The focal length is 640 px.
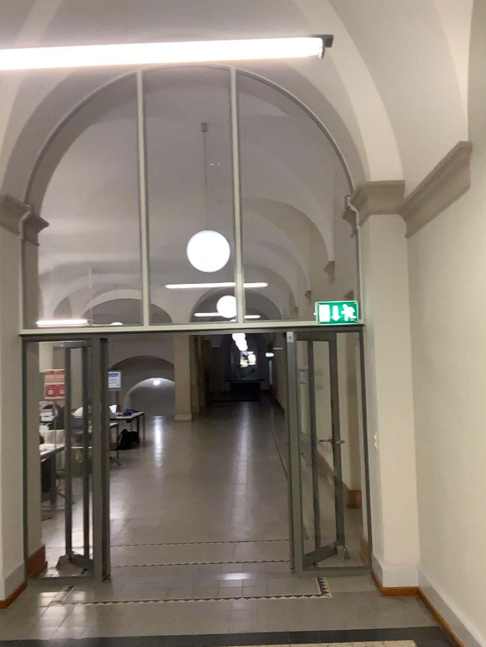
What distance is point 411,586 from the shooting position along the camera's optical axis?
483cm

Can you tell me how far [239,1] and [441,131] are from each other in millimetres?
1839

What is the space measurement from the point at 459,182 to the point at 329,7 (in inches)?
67.2

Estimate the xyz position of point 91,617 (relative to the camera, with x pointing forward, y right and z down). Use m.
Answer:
(4.57, -1.08, 2.09)

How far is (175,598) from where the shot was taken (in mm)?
4817

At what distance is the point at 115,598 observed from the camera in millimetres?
4858

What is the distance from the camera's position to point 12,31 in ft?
15.7

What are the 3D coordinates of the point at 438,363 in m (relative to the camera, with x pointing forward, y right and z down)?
(4.44, 1.36, 0.28)

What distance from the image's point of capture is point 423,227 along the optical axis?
481 cm

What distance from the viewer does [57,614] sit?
464 centimetres

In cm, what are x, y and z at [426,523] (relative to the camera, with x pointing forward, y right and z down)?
(489, 141, 154)

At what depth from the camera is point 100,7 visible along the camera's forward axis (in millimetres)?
4781

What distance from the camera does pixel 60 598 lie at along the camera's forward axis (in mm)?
4902

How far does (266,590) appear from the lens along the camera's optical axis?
16.2 ft
